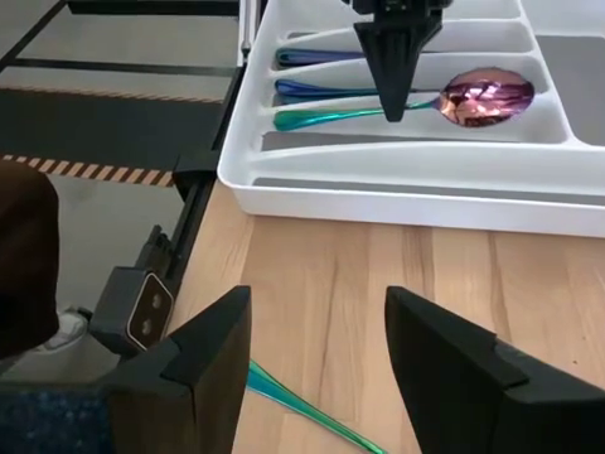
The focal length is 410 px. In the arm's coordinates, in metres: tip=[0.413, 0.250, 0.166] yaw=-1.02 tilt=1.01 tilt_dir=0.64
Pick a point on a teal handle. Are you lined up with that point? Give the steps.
Teal handle: pixel (304, 404)
Where the gripper would land if lowered vertically: (336, 428)
Error right in the picture ≈ -0.019 m
Error up in the picture ≈ 0.014 m
Picture right, in the arm's axes = (cos(yaw), sin(yaw)) = (cos(-1.02), sin(-1.02)) = (0.523, -0.852)
Picture up, in the arm's axes = (-sin(yaw), cos(yaw)) = (0.852, 0.523)
Move = error right × picture right + error up × picture up = -0.019 × (0.523, -0.852) + 0.014 × (0.852, 0.523) = (0.002, 0.024) m
Target = tip + move = (0.413, 0.250) + (0.002, 0.024) = (0.415, 0.274) m
Distance to move = √(0.002² + 0.024²) = 0.024 m
Lined up (within 0.02 m)? 0.024 ≥ 0.02, so no
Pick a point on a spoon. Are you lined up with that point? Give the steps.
Spoon: pixel (490, 97)
Where the gripper would land if lowered vertically: (336, 428)
Error right in the picture ≈ 0.143 m
Error up in the picture ≈ 0.231 m
Picture right, in the arm's axes = (cos(yaw), sin(yaw)) = (cos(-1.02), sin(-1.02)) = (0.523, -0.852)
Picture up, in the arm's axes = (-sin(yaw), cos(yaw)) = (0.852, 0.523)
Move = error right × picture right + error up × picture up = 0.143 × (0.523, -0.852) + 0.231 × (0.852, 0.523) = (0.272, -0.001) m
Target = tip + move = (0.413, 0.250) + (0.272, -0.001) = (0.685, 0.249) m
Distance to move = √(0.272² + (-0.001)²) = 0.272 m
Lined up (within 0.02 m)? 0.272 ≥ 0.02, so no
